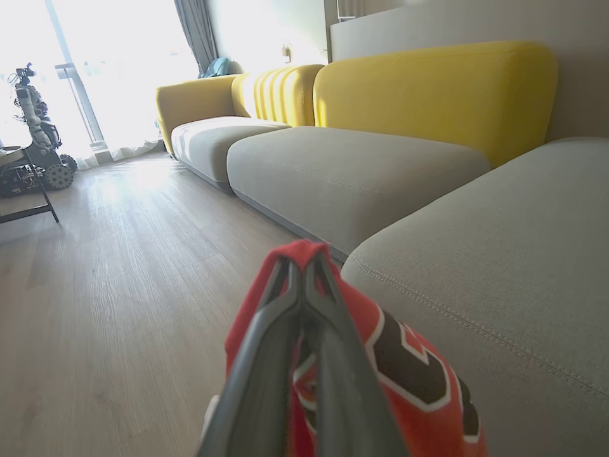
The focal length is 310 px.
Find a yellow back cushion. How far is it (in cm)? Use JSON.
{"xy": [465, 94], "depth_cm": 109.3}
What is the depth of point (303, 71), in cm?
194.0
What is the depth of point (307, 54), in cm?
232.3
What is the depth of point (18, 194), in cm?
263.3
